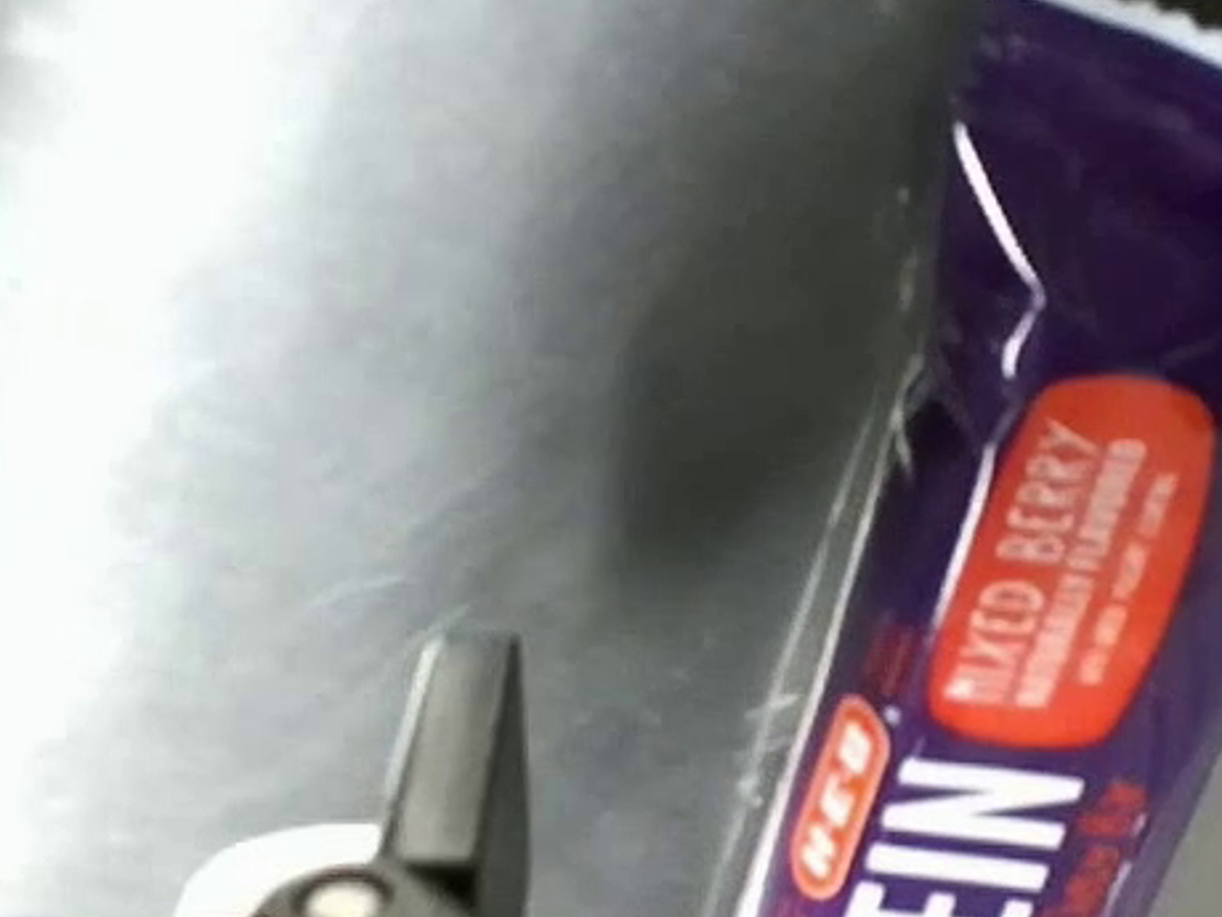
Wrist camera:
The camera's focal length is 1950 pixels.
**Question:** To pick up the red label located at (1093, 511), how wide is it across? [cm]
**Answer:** 1.8 centimetres

